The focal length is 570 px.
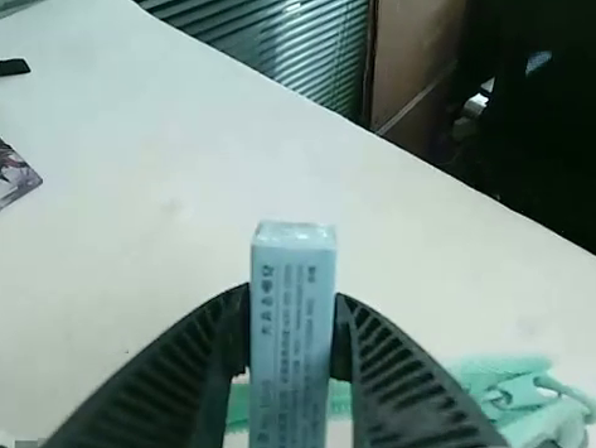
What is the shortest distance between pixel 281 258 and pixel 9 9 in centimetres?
72.3

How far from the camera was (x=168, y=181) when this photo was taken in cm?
50.5

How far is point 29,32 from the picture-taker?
0.653 meters

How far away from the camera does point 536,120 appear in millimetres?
739

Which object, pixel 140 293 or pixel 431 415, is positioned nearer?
pixel 431 415

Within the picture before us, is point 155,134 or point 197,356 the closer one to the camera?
point 197,356

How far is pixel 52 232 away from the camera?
17.66 inches

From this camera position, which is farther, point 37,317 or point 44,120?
point 44,120

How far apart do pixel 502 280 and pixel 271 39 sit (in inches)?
31.40

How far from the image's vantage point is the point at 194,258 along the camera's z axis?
1.464ft

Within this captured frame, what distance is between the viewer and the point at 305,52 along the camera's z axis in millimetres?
1211

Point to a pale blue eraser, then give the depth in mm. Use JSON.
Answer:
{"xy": [290, 396], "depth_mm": 128}

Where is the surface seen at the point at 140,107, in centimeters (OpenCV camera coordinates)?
(-15.9, -11.7, 57.6)

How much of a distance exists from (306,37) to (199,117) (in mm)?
689

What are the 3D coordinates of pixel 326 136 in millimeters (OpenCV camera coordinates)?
(30, -89, 575)

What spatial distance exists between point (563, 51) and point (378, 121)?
82.5 centimetres

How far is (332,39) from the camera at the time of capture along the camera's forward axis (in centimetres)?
125.7

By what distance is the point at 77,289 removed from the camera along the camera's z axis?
41.4 centimetres
